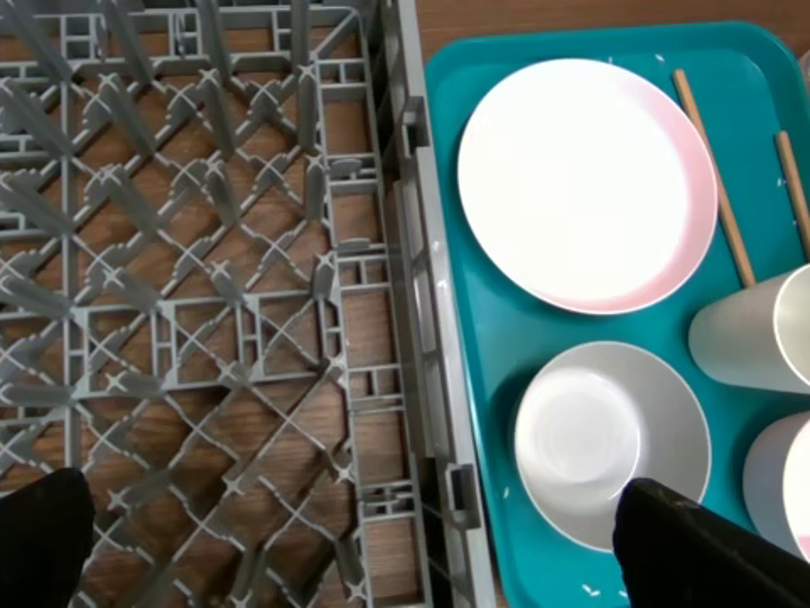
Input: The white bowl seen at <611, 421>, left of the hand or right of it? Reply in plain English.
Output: The white bowl seen at <611, 421> lies to the gripper's right.
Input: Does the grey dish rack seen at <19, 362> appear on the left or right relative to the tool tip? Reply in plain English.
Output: To reach the grey dish rack, the hand has to go left.
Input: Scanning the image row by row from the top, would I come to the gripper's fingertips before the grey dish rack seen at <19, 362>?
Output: No.
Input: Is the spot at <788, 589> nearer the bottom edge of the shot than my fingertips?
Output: Yes.
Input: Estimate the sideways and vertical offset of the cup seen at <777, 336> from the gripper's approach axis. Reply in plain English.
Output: Aligning the claw with the cup seen at <777, 336> in the gripper's frame takes 23.0 centimeters right and 7.3 centimeters down.
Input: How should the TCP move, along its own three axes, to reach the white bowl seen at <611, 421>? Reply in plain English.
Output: The hand-frame displacement from the fingertips to the white bowl seen at <611, 421> is 16.7 centimeters right, 15.2 centimeters down and 21.7 centimeters forward.
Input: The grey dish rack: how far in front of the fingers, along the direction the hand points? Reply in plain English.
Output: Ignoring sideways offset, the grey dish rack is ahead of the fingertips along the gripper's axis by 19.4 centimeters.
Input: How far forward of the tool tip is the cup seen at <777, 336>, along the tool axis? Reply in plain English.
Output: To be level with the cup seen at <777, 336>, the gripper must still advance 18.9 centimeters.
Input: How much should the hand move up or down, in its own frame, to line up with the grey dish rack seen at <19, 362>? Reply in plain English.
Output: The up/down offset of the grey dish rack seen at <19, 362> from the tool axis, in the gripper's frame, is 9.3 centimeters down.
